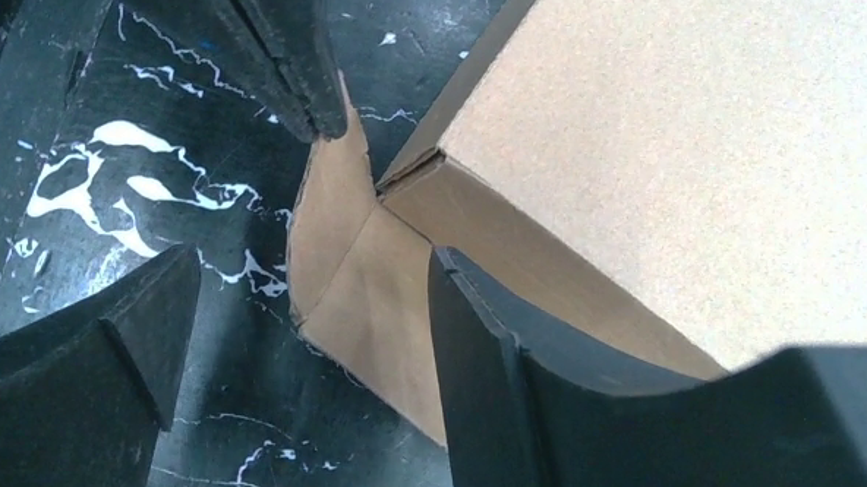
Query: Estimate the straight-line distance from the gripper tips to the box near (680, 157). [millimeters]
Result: 103 mm
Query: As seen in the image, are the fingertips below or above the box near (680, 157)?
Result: below
